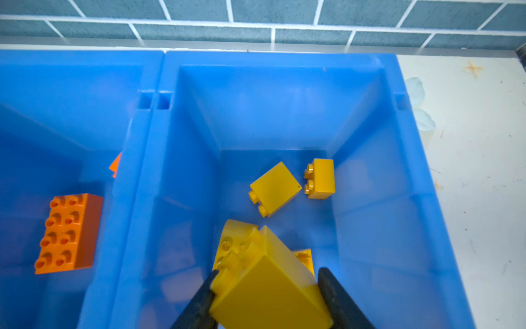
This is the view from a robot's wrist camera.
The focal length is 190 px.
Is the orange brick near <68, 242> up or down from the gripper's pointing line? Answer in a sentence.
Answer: In the end effector's frame, pointing straight at the orange brick near <68, 242> requires the gripper to move down.
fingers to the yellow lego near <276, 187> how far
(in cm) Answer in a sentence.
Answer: The fingertips are 8.7 cm from the yellow lego near <276, 187>.
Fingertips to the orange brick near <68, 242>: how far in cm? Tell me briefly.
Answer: approx 18.5 cm
